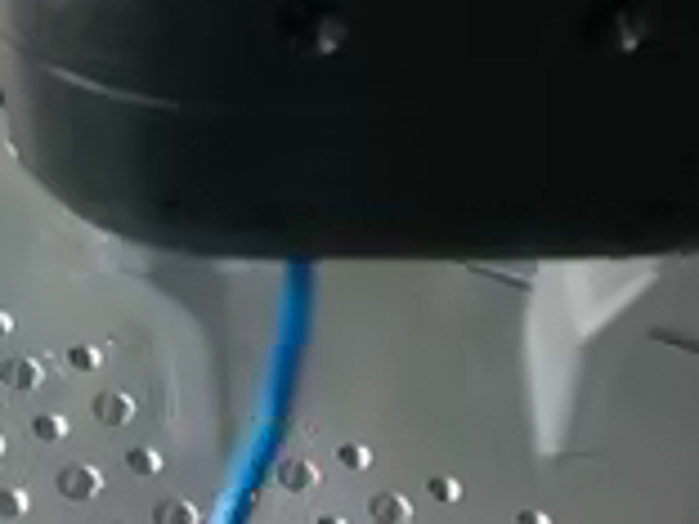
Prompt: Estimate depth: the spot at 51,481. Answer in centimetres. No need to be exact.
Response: 26 cm.

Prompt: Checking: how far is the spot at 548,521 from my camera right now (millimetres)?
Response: 288 mm.

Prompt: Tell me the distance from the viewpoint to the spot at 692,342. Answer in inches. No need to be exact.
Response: 13 in.

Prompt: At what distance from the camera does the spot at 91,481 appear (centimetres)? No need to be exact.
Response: 27 cm.

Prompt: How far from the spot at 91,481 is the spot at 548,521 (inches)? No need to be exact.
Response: 4 in.

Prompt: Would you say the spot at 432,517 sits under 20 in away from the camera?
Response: Yes.

